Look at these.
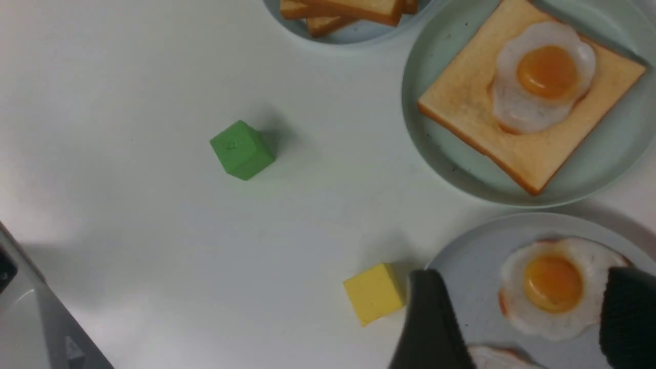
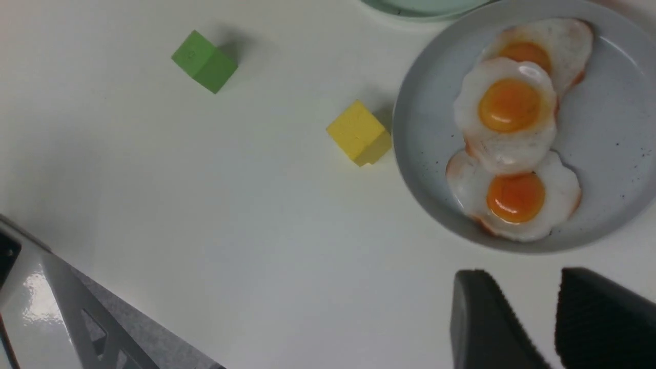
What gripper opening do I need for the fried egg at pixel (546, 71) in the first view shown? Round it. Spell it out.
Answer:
nine centimetres
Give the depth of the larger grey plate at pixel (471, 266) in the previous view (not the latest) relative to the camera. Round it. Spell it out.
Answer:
thirty-five centimetres
